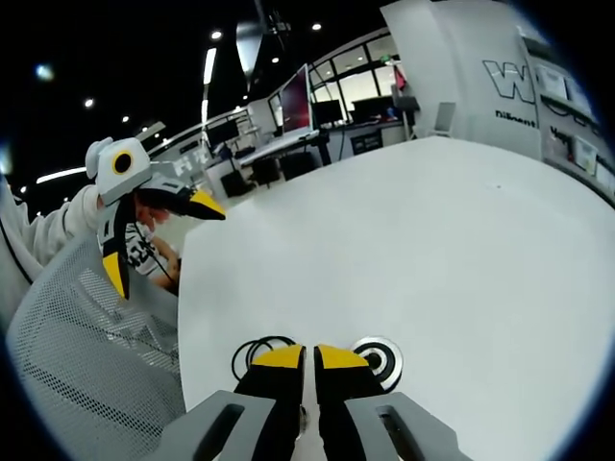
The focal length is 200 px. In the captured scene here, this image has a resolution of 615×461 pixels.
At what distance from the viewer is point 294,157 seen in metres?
2.06

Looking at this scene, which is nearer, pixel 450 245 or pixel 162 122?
pixel 450 245

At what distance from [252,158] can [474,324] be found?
2.028 ft

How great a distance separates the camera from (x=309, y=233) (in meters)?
0.30

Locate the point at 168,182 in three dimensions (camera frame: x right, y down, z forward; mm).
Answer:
(-180, -75, 205)

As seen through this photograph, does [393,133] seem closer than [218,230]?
No

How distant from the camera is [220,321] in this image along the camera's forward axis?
200 mm

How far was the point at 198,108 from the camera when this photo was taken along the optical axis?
3.29m

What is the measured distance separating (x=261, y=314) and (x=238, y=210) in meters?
0.34

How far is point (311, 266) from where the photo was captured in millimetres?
237

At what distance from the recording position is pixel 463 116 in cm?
127.6

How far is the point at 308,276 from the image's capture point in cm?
22.5

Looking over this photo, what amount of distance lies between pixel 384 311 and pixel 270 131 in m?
5.14

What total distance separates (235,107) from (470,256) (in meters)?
5.42

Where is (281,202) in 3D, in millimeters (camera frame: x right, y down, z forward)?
(-65, -88, 438)

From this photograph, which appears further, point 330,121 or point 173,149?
point 173,149

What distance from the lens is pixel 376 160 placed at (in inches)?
20.77
